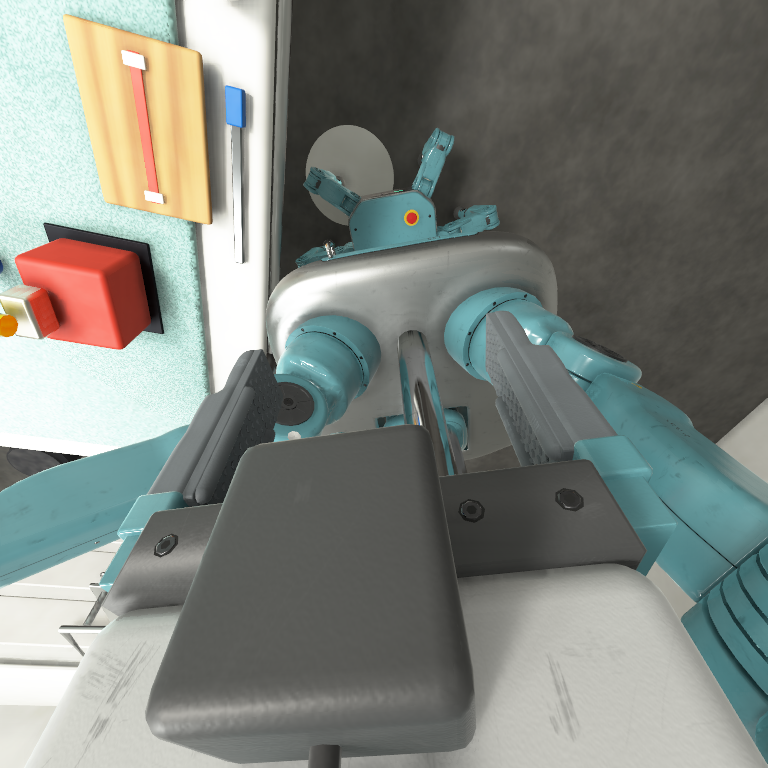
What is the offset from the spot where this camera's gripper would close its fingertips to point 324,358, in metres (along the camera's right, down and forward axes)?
(-0.082, -0.025, 0.348)

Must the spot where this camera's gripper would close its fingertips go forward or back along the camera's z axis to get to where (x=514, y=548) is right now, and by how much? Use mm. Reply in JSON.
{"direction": "back", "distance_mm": 98}

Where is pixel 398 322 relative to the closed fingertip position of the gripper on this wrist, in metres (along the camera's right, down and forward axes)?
(0.027, -0.088, 0.418)

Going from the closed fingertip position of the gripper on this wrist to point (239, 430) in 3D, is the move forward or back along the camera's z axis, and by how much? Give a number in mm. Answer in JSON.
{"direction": "back", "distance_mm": 40}

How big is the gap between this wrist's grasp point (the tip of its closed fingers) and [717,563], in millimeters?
238

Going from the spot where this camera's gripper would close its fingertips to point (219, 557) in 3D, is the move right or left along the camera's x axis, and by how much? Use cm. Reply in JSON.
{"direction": "left", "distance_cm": 1.7}

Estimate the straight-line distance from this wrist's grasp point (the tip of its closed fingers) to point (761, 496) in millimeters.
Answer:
247

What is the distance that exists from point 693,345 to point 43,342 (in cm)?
250.4

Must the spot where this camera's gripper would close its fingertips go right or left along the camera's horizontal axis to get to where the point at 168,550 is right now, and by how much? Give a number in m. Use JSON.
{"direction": "left", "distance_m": 0.039}

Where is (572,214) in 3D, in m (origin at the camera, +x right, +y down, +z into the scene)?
(0.736, -0.662, 1.385)

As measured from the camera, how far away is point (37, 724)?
2.039 m

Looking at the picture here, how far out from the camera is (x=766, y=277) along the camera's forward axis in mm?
1559

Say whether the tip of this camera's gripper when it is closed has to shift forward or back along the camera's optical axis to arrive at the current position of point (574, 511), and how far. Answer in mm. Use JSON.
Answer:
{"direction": "back", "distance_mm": 95}

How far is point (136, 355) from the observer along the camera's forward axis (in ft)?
2.715

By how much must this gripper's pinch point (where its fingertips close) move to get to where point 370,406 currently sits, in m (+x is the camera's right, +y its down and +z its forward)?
(-0.023, 0.055, 0.525)

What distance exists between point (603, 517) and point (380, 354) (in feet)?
1.807

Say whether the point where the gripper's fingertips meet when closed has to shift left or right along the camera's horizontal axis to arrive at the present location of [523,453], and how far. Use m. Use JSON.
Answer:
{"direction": "right", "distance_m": 0.048}

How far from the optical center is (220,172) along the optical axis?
63.1cm

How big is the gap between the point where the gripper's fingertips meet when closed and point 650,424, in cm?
25.5

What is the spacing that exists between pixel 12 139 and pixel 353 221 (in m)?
0.764
